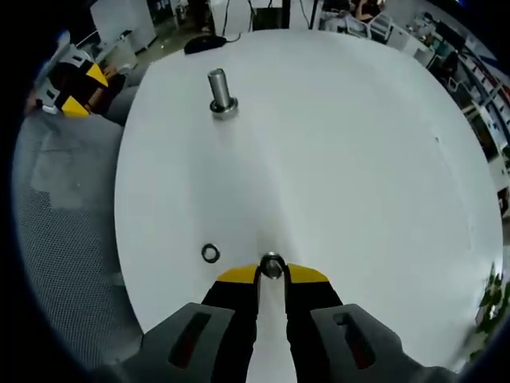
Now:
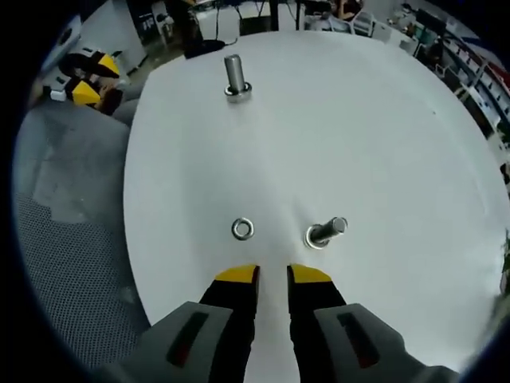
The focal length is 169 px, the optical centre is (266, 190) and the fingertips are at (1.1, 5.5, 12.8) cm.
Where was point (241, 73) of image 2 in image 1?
[227, 89]
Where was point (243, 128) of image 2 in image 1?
[227, 145]
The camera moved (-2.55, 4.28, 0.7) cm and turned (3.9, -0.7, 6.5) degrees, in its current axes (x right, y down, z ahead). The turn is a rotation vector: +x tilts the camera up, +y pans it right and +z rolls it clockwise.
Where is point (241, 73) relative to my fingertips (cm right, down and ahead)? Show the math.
Match in image 1: (227, 89)
Lens distortion: too large to triangulate
Depth ≈ 17.0 cm
Right of the camera ≈ -3.1 cm
Down from the camera ≈ -14.5 cm
From the fingertips = (right, down, depth) − fingertips = (-3.1, -14.5, 17.0) − (1.1, 5.5, 12.8) = (-4.2, -20.0, 4.2) cm
Between the fingers? no
